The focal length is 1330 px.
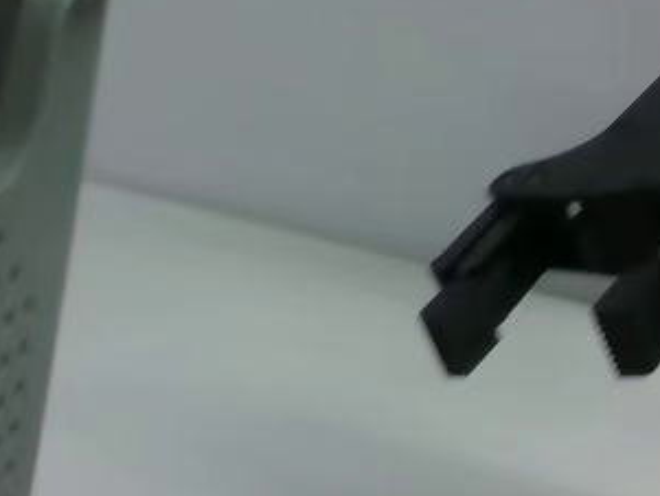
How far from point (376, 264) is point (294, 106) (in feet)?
0.380

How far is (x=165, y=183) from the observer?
2.824 feet

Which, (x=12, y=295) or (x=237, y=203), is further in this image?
(x=237, y=203)

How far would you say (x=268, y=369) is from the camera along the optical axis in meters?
0.603

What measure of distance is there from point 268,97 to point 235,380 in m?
0.293

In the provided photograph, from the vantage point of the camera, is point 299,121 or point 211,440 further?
point 299,121

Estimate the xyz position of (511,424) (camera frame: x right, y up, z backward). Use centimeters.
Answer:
(8.0, -7.8, -59.8)

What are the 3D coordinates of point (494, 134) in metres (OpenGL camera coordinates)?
(0.099, 0.068, -0.817)

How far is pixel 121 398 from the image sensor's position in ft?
1.785

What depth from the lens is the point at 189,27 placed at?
83.3 centimetres

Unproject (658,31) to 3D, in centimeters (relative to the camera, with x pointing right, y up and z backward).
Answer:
(18.7, 12.4, -78.7)

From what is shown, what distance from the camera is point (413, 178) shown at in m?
0.832

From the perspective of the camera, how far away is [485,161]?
0.822 metres

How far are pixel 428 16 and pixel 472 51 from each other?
33mm

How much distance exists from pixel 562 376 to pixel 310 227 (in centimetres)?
23.4

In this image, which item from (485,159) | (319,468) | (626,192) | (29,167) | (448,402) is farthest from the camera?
(485,159)

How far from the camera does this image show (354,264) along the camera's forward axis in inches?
31.04

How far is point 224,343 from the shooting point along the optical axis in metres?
0.627

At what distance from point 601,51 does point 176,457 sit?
41.1 centimetres

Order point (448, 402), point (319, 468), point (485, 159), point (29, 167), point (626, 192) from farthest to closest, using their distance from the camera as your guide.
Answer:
point (485, 159)
point (448, 402)
point (319, 468)
point (626, 192)
point (29, 167)

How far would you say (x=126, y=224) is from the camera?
2.569ft

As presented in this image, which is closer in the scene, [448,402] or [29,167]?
[29,167]

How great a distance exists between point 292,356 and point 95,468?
0.165 meters
